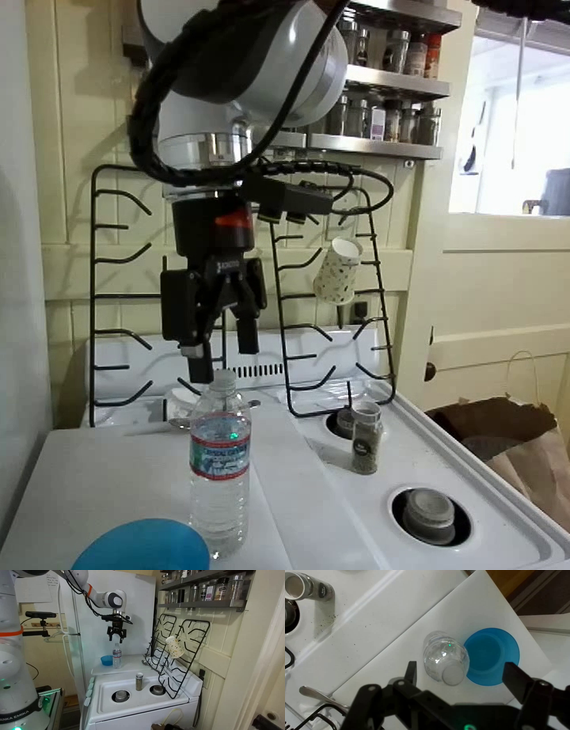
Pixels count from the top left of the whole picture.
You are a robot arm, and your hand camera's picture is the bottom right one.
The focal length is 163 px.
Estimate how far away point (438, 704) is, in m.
0.09
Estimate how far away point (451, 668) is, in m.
0.18
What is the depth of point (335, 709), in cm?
40.1
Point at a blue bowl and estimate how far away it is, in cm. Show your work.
Position in the image: (492, 655)
Edges: (489, 628), (495, 685)
Span in pixels = sqrt((495 - 489)^2 + (685 - 628)^2) = 57 px
Actual span ≈ 12.2 cm
Distance from the camera = focal length * actual span / span in pixels = 163 * 12.2 / 57 = 34.9 cm
